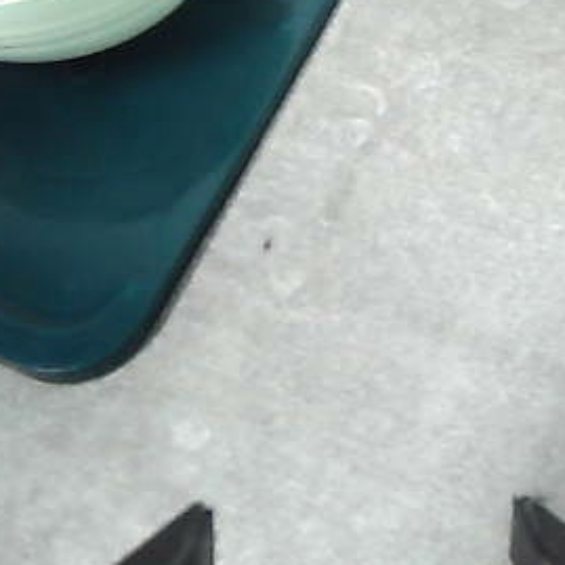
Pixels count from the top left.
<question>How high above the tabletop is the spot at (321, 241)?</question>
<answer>0 mm</answer>
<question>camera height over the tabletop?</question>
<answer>244 mm</answer>
